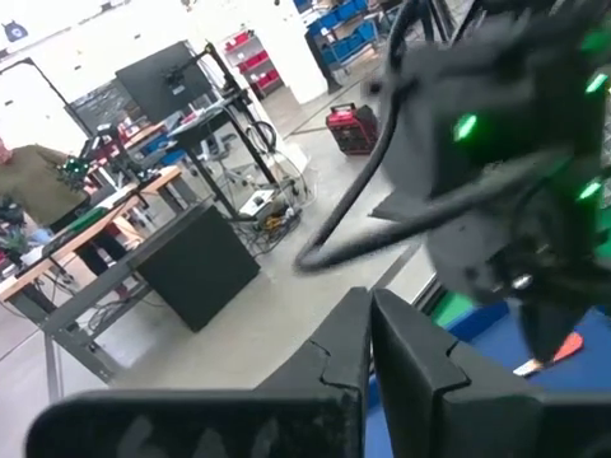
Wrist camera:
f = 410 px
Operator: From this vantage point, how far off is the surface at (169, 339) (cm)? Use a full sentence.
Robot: The camera sees the surface at (169, 339) at a depth of 303.2 cm.
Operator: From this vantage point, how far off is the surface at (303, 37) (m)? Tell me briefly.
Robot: The surface at (303, 37) is at a depth of 5.904 m.
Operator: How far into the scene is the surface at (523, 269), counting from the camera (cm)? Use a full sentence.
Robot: Along the camera's viewing axis, the surface at (523, 269) is 21.5 cm out.
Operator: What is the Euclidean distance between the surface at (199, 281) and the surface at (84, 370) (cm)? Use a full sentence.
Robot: The segment joining the surface at (199, 281) and the surface at (84, 370) has a length of 115.2 cm.
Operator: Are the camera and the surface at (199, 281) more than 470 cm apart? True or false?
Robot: False.
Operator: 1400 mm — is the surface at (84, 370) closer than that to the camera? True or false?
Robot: False.
